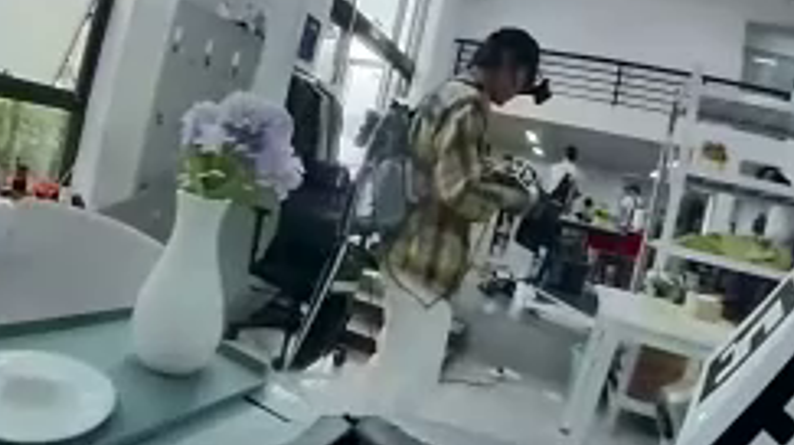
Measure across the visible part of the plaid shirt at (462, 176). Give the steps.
Real span ~ 62.4 cm
Endpoints: (438, 298), (480, 93)
Span in pixels = sqrt((480 - 438)**2 + (298 - 93)**2) = 209 px
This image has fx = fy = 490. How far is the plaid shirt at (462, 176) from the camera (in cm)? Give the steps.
Distance from the camera = focal length * real span / span in pixels = 490 * 62.4 / 209 = 146.3 cm
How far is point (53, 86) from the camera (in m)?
3.071
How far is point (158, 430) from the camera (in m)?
0.411
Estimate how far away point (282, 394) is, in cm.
55.6
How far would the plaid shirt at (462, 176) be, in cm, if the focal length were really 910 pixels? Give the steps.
Distance from the camera = focal length * real span / span in pixels = 910 * 62.4 / 209 = 271.7 cm
